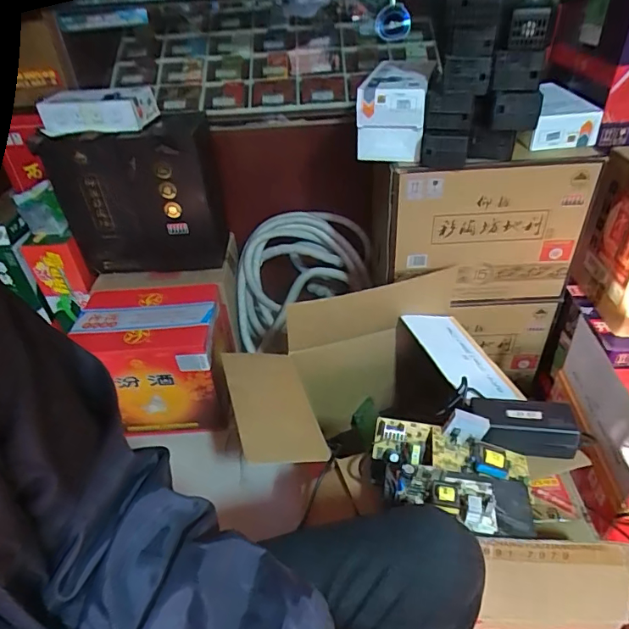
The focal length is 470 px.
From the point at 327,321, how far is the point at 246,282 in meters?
0.41

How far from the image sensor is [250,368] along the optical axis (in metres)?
0.89

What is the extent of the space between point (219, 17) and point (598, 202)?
3.415ft

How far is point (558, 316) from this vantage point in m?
1.05

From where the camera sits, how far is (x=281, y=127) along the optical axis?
1168 mm

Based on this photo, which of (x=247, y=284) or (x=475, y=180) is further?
(x=247, y=284)

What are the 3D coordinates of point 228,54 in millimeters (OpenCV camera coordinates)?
(-216, -653, 1188)

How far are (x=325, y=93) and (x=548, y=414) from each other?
865mm

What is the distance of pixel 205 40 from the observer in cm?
122.0

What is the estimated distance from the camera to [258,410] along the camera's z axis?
81.1 cm

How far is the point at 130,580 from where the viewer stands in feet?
0.94

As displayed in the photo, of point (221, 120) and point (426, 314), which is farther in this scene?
point (221, 120)

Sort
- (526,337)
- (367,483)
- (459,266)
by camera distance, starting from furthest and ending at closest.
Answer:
(526,337)
(459,266)
(367,483)

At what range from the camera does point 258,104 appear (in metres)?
1.14

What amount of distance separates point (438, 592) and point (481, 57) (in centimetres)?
72.3

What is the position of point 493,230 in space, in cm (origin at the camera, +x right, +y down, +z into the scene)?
(35.4, -16.6, 93.2)

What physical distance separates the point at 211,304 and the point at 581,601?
0.86 metres

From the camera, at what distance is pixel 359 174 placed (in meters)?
1.11

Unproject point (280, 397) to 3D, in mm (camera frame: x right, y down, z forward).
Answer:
(-60, 147, 831)

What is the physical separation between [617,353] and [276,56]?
101.8cm

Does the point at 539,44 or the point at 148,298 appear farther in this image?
the point at 148,298

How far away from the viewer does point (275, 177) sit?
130.0 cm

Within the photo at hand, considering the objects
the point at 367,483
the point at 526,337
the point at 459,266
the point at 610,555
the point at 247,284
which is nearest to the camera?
the point at 610,555
